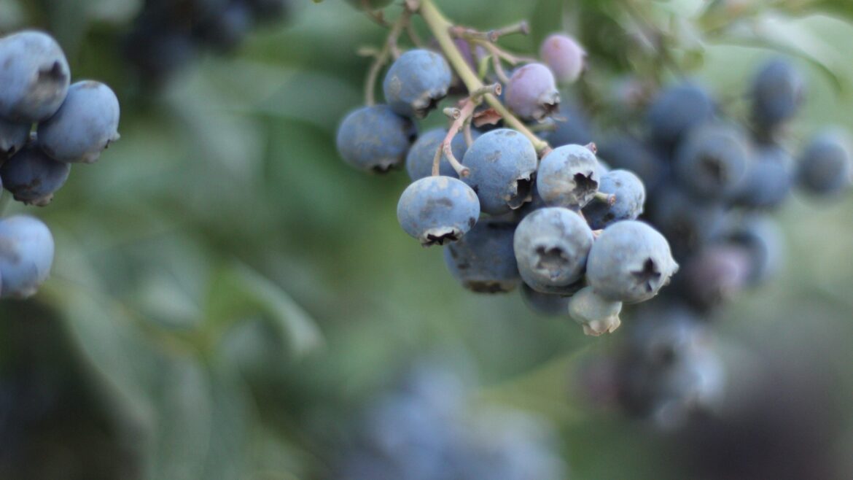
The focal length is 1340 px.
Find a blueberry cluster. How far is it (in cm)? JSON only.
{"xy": [513, 190], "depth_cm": 21.5}
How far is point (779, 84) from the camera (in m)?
0.313
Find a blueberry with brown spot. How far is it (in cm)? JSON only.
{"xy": [630, 262], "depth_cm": 20.3}
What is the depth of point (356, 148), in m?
0.237
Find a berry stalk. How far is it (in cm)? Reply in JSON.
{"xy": [385, 56], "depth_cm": 23.9}
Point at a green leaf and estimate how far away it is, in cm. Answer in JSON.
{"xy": [261, 304], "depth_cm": 32.0}
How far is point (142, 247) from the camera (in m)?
0.383
